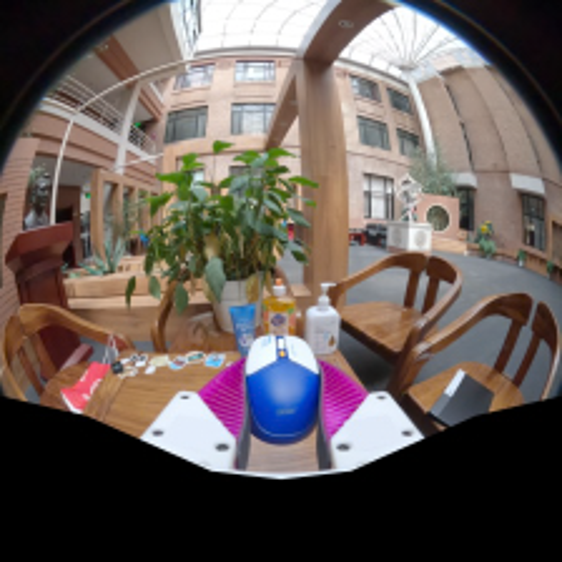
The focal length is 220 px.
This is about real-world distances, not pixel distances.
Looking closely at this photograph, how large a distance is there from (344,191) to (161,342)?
1537 millimetres

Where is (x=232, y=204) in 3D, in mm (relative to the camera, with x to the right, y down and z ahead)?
(-250, -386, 1053)

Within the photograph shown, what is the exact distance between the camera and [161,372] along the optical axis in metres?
0.478

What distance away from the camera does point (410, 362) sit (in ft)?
1.906

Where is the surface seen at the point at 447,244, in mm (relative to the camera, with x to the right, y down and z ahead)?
(5391, -1156, 5499)

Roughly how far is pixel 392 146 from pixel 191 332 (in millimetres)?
8840

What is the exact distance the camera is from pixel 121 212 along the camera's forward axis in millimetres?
4565

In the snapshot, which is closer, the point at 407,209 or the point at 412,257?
the point at 412,257

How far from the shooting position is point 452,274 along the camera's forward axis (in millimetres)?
936

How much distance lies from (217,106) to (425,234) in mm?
7624

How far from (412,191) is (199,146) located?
5.566m

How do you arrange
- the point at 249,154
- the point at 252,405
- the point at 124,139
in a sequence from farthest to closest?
the point at 124,139 → the point at 249,154 → the point at 252,405

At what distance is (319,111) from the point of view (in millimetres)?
1331

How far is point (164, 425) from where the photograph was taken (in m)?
0.068

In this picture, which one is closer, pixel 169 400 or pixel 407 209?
pixel 169 400

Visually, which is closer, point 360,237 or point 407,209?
point 407,209

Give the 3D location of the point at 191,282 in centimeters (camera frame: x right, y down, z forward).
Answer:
(-37.6, 0.8, 87.2)

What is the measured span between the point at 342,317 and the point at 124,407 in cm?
108.1

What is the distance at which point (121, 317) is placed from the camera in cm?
142.4

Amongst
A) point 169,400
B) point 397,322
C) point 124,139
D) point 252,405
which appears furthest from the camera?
point 124,139

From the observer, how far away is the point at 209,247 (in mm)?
855

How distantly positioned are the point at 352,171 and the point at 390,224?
241.7 cm

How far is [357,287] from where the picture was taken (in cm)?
290.5
